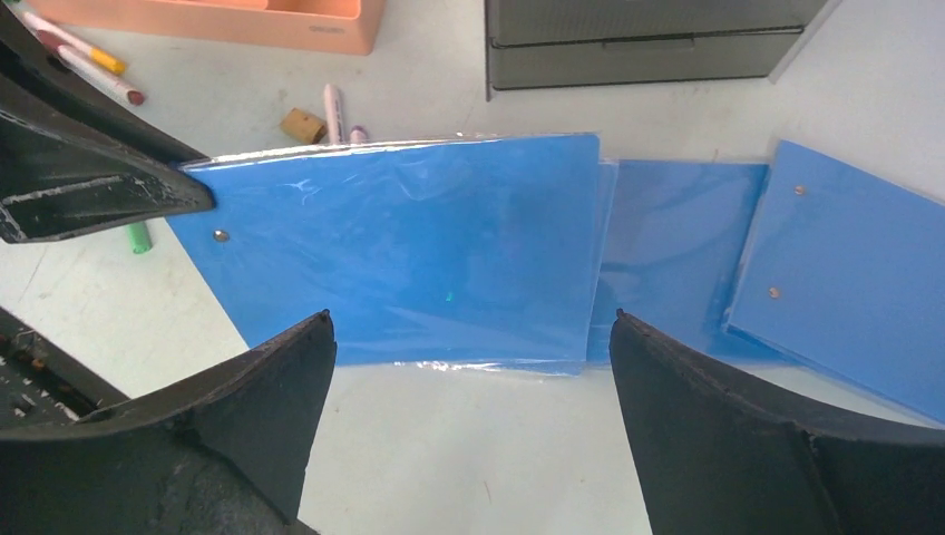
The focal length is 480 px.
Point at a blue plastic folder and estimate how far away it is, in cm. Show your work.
Pixel: (428, 239)
Edge pixels: (199, 269), (593, 247)
Span in the image = √((593 - 199)² + (269 - 247)²) = 395 px
Actual span ≈ 22.1 cm
Depth = focal length × actual span / span in the image = 480 × 22.1 / 395 = 26.9 cm
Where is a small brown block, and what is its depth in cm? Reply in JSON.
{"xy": [303, 125], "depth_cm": 40.1}
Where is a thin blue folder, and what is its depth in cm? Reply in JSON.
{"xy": [683, 203], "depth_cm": 37.0}
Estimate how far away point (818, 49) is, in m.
0.42
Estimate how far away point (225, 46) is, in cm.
44.7
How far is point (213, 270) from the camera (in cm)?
27.3
